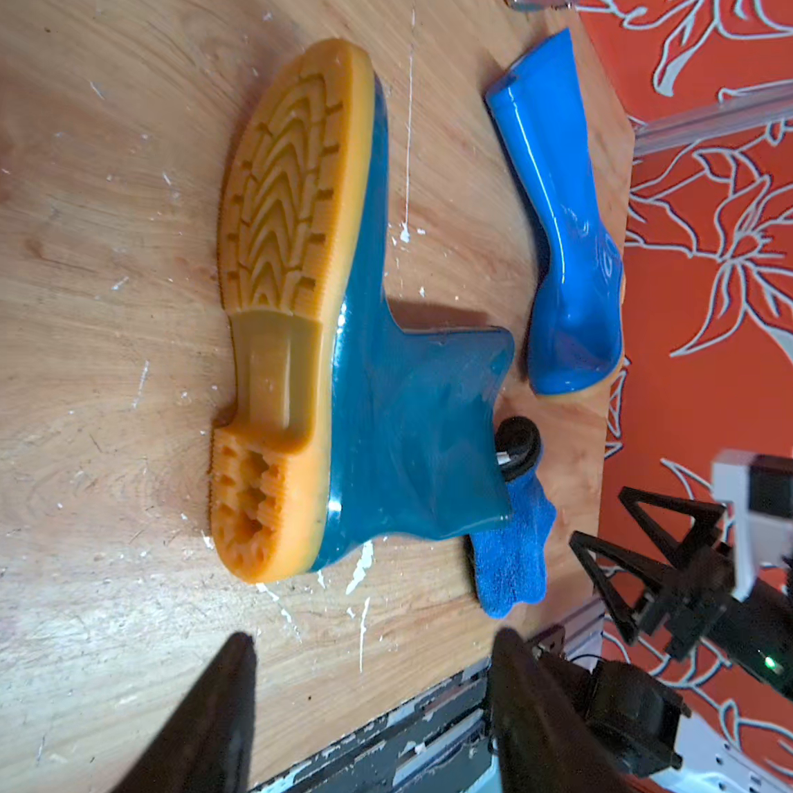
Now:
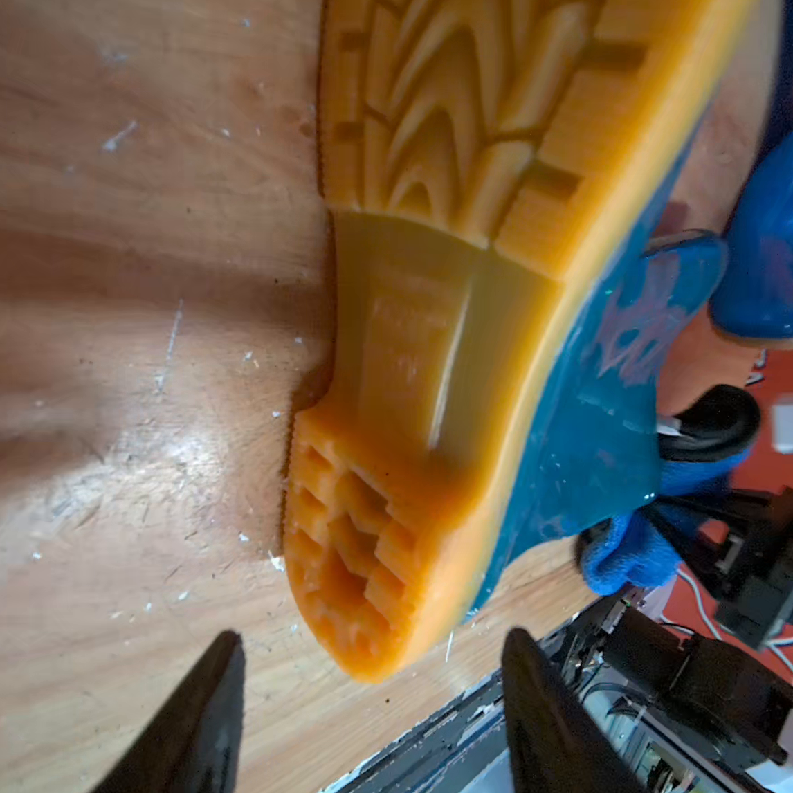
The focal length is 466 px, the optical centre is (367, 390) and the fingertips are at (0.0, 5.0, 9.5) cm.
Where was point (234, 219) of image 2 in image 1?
[175, 320]
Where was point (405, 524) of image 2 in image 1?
[273, 463]
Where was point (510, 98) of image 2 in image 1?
[290, 255]
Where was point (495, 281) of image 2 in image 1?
[297, 329]
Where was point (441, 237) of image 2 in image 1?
[274, 314]
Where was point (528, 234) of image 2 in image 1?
[304, 305]
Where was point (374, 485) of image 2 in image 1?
[259, 450]
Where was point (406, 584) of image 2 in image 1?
[276, 496]
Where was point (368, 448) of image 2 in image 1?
[254, 433]
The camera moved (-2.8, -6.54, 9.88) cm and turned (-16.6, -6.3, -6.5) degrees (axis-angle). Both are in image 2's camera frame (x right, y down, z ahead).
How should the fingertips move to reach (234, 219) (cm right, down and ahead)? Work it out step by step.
Same point in image 1: (175, 320)
Lens distortion: small
Without the rotation = (175, 320) rotated by (16.6, 6.3, 6.5) degrees = (235, 157)
Parallax in y = 157 − 219 = -62 px
Pixels from centre = 157 − 390 = -233 px
Depth = (focal length × move down − pixels from centre × move ahead) ÷ parallax = (466 × (-6.54) − (-233) × 9.88) ÷ (-62) = (-3047.64 − (-2302.04)) ÷ (-62) = -745.6 ÷ (-62) = 12.0 cm
Right of the camera ≈ -3.4 cm
Down from the camera ≈ -4.2 cm
From the fingertips = (right, down, depth) − fingertips = (-3.4, -4.2, 12.0) − (0.0, 5.0, 9.5) = (-3.4, -9.2, 2.5) cm
Between the fingers? no
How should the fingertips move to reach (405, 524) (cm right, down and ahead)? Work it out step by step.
Same point in image 1: (273, 463)
Lens distortion: small
Without the rotation = (273, 463) rotated by (16.6, 6.3, 6.5) degrees = (326, 319)
Parallax in y = 319 − 524 = -205 px
Pixels from centre = 319 − 390 = -71 px
Depth = (focal length × move down − pixels from centre × move ahead) ÷ parallax = (466 × (-6.54) − (-71) × 9.88) ÷ (-205) = (-3047.64 − (-701.48)) ÷ (-205) = -2346.16 ÷ (-205) = 11.4 cm
Right of the camera ≈ 0.9 cm
Down from the camera ≈ 3.1 cm
From the fingertips = (right, down, depth) − fingertips = (0.9, 3.1, 11.4) − (0.0, 5.0, 9.5) = (0.9, -1.9, 1.9) cm
Between the fingers? no
